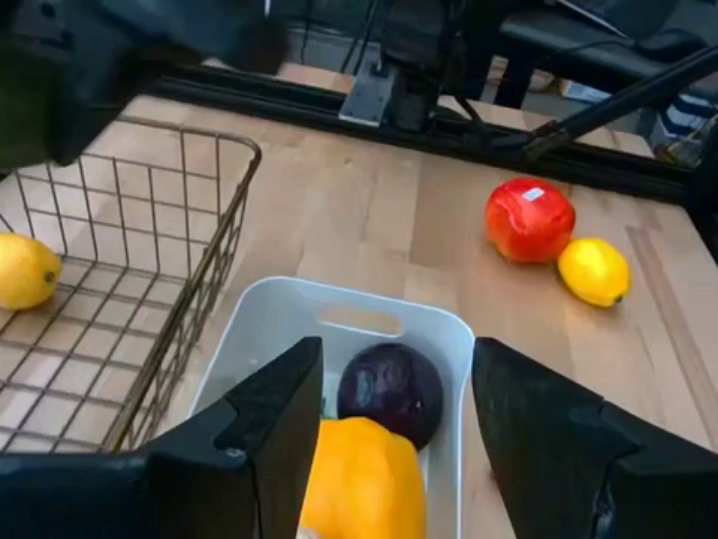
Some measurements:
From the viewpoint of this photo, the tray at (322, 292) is 29.6cm away.
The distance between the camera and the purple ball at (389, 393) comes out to 27.1cm.
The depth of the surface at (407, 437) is 27.1cm.
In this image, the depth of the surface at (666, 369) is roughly 39.3cm.
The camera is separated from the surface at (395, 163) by 55.8cm.
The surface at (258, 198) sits 47.7cm from the camera.
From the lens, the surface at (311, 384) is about 8.8cm away.
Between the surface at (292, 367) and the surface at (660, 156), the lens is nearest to the surface at (292, 367).
